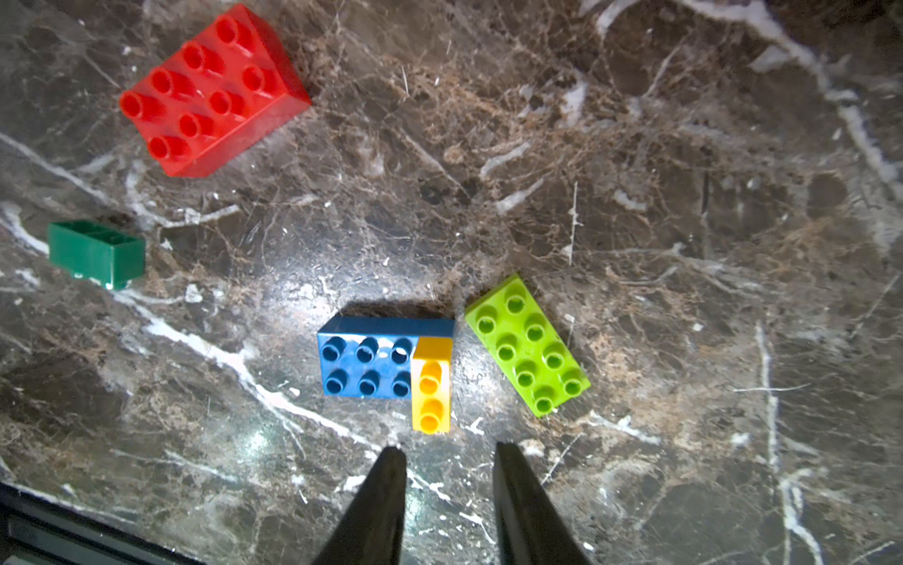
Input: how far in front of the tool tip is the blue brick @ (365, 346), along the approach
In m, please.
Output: ~0.052 m
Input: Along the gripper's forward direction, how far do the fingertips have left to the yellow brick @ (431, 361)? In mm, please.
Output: ~36 mm
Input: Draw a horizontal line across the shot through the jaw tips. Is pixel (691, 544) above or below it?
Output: below
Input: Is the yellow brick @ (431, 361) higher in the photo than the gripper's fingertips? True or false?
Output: true
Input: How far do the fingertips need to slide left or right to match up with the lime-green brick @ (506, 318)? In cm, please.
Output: 2.5 cm to the right
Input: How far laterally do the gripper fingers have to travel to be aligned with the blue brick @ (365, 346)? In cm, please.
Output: 3.9 cm to the left
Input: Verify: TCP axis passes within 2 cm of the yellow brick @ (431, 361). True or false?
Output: true
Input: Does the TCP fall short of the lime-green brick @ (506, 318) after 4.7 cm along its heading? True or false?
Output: true
